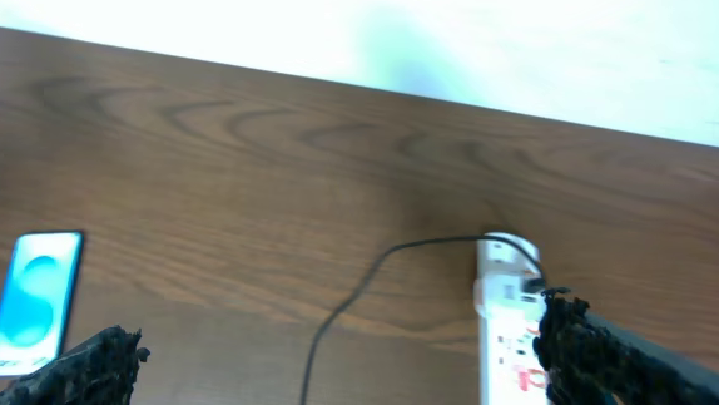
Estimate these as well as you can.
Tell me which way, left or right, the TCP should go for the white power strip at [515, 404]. Confirmed: right.
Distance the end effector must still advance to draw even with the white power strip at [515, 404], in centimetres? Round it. 22 centimetres from the fingertips.
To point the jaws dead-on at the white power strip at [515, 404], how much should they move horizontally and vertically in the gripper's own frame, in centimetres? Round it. Go 20 centimetres right and 29 centimetres down.
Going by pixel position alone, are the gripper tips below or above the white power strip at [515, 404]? The gripper tips appear above the white power strip at [515, 404] in the photo.
